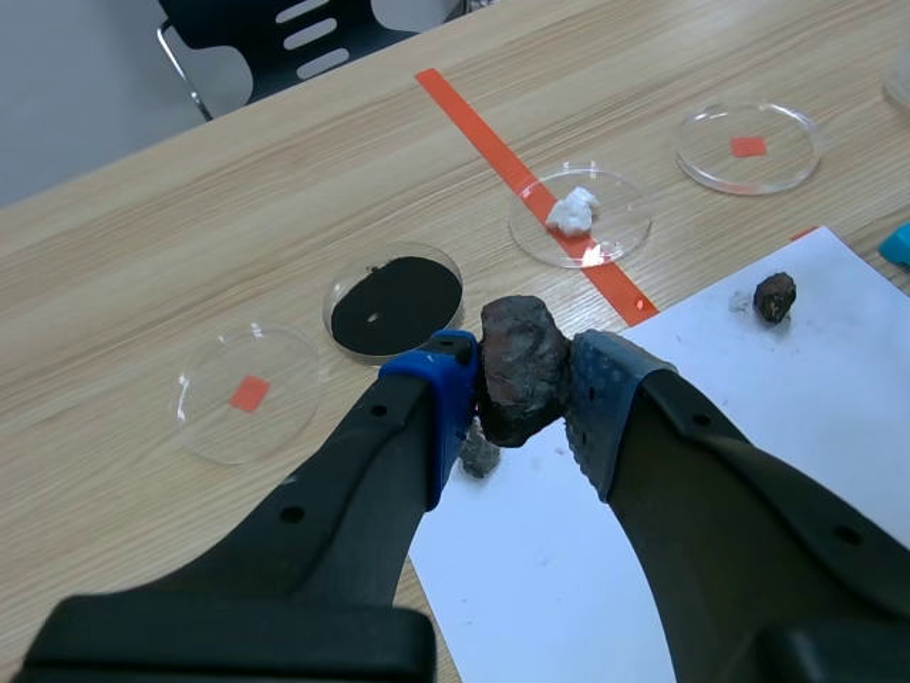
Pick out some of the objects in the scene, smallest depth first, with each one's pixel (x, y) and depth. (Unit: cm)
- blue plastic object: [452, 382]; 11.5 cm
- white paper sheet: [525, 575]; 24.8 cm
- clear petri dish: [252, 389]; 32.7 cm
- black powder: [403, 302]; 34.1 cm
- clear petri dish: [623, 219]; 35.4 cm
- clear petri dish: [750, 148]; 37.2 cm

